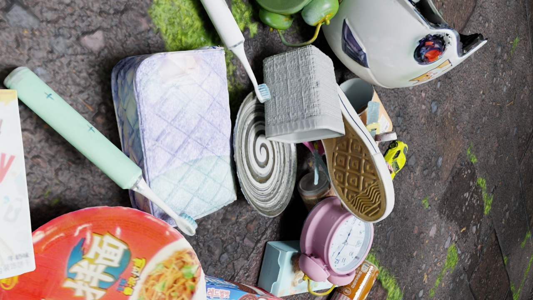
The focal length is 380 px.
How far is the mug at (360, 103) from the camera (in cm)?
68.0
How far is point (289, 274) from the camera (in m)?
0.63
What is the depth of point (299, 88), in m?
0.48
